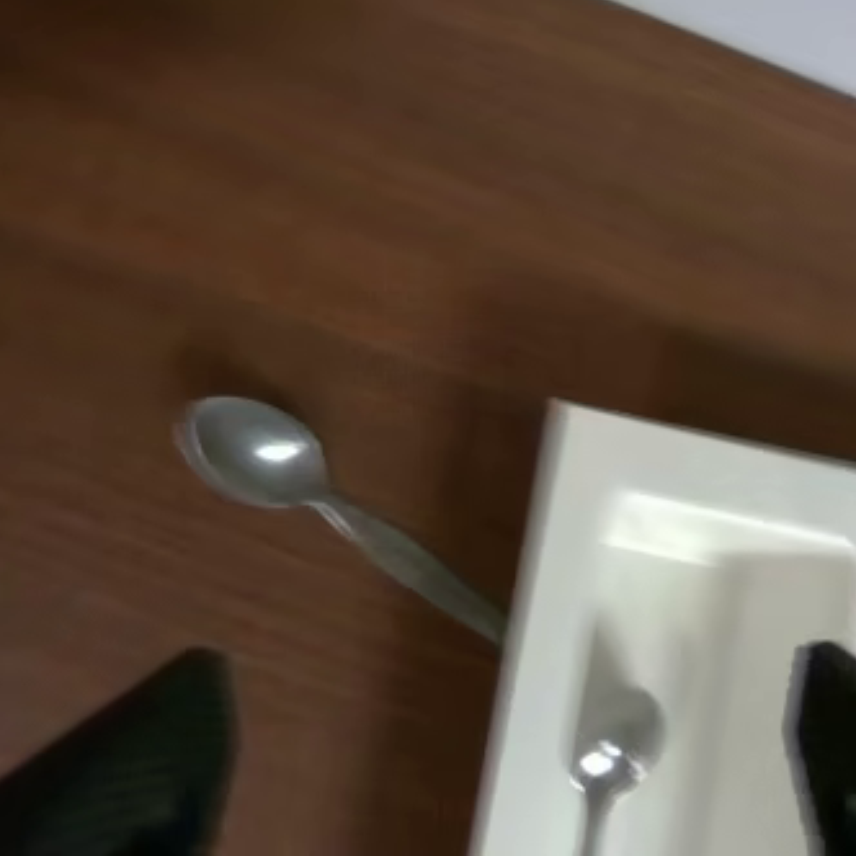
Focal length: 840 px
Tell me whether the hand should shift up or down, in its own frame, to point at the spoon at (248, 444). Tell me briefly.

Go down.

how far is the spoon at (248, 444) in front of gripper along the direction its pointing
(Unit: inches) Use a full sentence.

Counting only the direction the gripper points, the spoon at (248, 444) is ahead of the jaw tips by 5.9 in.

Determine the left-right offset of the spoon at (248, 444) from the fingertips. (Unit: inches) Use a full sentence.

Taken left-right from the claw, the spoon at (248, 444) is located 3.2 in to the left.

